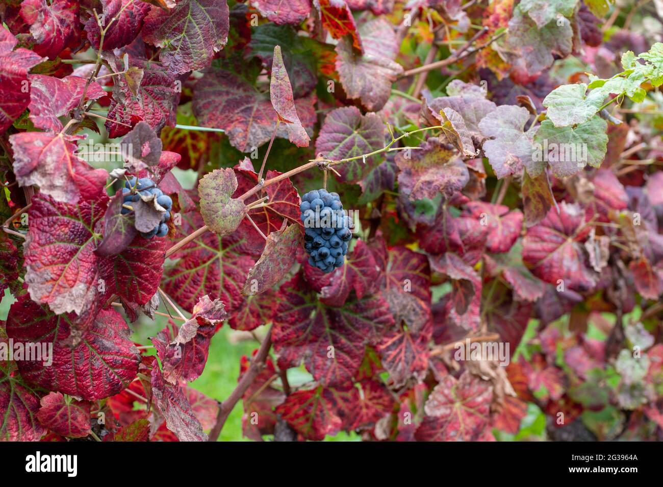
Question: The purple-red leaf at (285, 101) length? (Unit: cm) Digits only.
Answer: 10.5

Question: The vine leaf at (79, 361) length? (Unit: cm) Digits only.
Answer: 13.9

Question: The ripe black grape at (325, 229) length? (Unit: cm) Digits only.
Answer: 8.6

Question: Give me the width of the ripe black grape at (325, 229), please. (Unit: cm) Digits only.
Answer: 5.0

Question: Please compare the ripe black grape at (325, 229) and the twig at (242, 386) and say which is nearer to the camera.
Answer: ripe black grape

Question: Determine the physical width of the twig at (242, 386). (Unit: cm) Digits only.
Answer: 1.3

